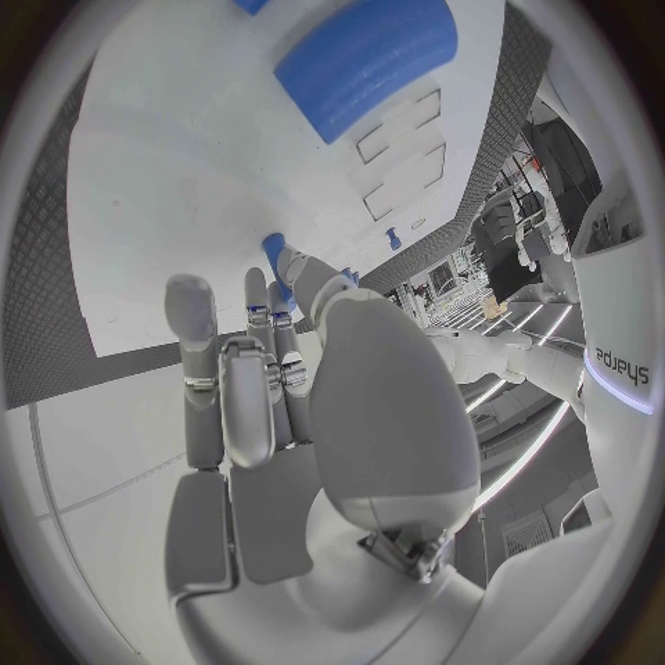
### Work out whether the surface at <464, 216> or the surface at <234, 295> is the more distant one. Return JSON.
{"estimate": "surface at <464, 216>"}

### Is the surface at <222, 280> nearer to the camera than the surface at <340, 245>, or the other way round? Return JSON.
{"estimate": "surface at <222, 280>"}

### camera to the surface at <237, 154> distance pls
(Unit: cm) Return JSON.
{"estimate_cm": 6.8}

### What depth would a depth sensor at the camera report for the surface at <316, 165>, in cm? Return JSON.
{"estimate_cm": 9.5}

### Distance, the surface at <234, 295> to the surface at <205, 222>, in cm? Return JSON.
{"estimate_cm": 10.1}

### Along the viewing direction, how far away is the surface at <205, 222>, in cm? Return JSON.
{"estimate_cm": 9.1}

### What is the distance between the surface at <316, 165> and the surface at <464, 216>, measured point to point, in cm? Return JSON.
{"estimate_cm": 35.9}

